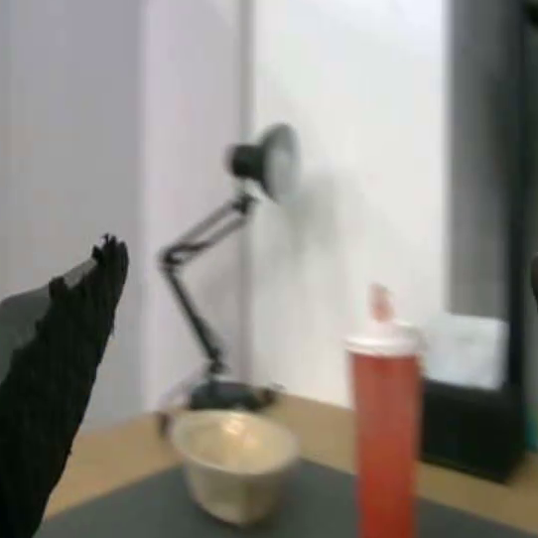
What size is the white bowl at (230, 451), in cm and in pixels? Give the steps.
Actual span ≈ 14.5 cm
Opposite edges: (204, 508), (248, 414)
Span in the image = √((248 - 204)² + (508 - 414)²) = 104 px
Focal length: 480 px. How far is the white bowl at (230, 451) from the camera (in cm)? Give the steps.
Distance = focal length · actual span / span in the image = 480 · 14.5 / 104 = 66.9 cm
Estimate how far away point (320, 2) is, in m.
1.101
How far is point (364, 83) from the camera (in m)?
1.026
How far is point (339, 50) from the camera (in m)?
1.065
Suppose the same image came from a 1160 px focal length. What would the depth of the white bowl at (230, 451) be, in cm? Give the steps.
Distance = focal length · actual span / span in the image = 1160 · 14.5 / 104 = 161.7 cm
